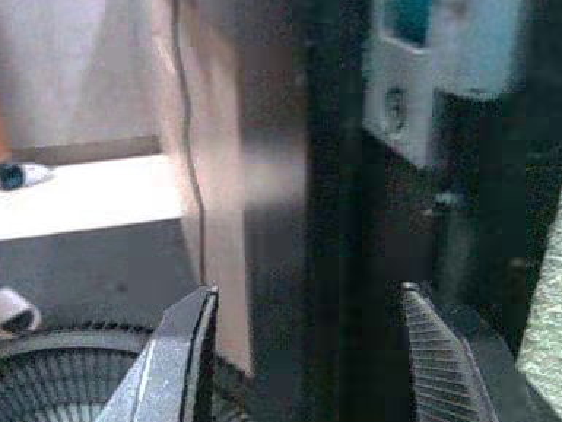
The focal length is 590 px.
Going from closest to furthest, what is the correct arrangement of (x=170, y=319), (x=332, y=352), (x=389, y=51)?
1. (x=170, y=319)
2. (x=389, y=51)
3. (x=332, y=352)

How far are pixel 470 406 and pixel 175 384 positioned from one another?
3.8 cm

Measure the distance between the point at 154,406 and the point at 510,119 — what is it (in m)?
0.082

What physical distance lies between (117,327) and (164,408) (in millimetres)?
385

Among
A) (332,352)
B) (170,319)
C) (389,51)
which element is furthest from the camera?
(332,352)

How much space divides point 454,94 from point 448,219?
2.8 centimetres

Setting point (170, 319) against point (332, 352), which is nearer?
point (170, 319)

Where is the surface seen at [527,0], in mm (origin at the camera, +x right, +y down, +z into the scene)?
(42, -36, 104)

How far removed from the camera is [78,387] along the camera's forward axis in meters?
0.437

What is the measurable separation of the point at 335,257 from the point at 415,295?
61 mm

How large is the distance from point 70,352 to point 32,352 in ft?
0.089

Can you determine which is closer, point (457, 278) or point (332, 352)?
point (457, 278)

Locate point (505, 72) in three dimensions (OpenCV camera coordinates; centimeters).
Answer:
(4.0, -2.5, 10.9)

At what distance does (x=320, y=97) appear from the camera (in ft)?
0.466

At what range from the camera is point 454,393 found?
84mm

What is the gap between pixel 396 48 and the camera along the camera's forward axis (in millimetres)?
125

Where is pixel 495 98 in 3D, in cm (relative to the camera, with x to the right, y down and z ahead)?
(3.9, -2.0, 11.1)

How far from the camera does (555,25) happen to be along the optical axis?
10.7 centimetres

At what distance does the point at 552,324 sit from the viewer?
0.540ft

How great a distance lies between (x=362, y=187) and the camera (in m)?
0.149

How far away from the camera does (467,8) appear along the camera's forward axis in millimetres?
106

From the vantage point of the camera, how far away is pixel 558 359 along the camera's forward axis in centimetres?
17.2
